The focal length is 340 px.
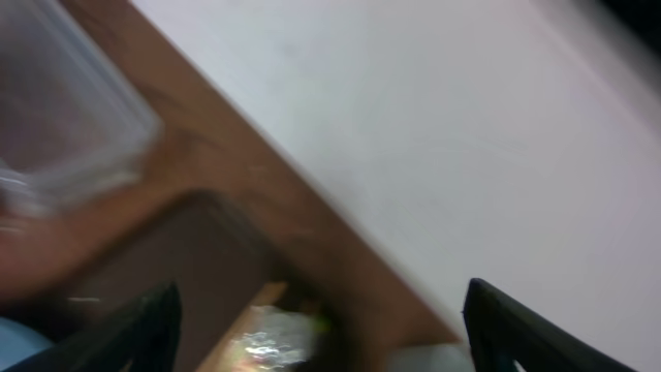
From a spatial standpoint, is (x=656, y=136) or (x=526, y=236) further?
(x=526, y=236)

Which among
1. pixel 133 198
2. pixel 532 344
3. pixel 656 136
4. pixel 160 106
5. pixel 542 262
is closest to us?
pixel 532 344

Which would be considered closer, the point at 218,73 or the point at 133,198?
the point at 133,198

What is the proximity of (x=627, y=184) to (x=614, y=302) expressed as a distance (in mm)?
162

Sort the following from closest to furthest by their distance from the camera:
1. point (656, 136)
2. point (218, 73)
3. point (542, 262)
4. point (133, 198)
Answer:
1. point (656, 136)
2. point (133, 198)
3. point (542, 262)
4. point (218, 73)

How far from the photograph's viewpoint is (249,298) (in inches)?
15.40

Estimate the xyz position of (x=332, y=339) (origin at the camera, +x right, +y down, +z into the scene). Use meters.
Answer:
(0.006, 0.196, 0.421)

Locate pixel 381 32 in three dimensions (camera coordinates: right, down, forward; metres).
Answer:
(0.061, -0.169, 0.373)

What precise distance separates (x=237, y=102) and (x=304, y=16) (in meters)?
0.183

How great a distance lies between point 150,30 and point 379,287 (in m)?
0.527

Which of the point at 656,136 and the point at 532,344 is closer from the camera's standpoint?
the point at 532,344

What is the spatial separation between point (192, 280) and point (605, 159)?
0.447m

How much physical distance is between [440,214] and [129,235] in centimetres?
38.1

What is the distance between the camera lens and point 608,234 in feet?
1.185

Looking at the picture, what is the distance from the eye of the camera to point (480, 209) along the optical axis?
422mm

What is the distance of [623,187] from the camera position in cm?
33.3

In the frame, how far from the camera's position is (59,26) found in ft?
1.166

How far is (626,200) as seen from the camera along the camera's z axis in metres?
0.338

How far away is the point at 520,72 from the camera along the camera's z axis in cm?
32.7

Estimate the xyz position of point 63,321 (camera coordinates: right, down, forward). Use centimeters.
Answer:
(-23.6, 12.3, 29.6)

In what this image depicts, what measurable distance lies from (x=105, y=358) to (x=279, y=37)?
437mm

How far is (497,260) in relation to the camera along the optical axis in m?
0.449

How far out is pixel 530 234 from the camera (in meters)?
0.406
